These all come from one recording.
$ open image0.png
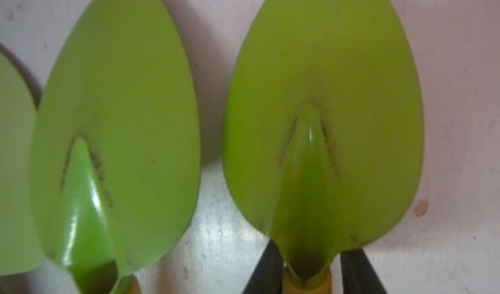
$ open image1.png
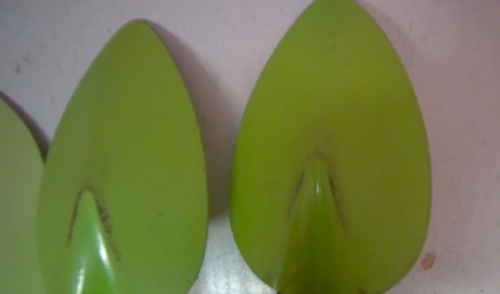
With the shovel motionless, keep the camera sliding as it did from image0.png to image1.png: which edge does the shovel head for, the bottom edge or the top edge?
the bottom edge
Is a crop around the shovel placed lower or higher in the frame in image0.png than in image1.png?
higher
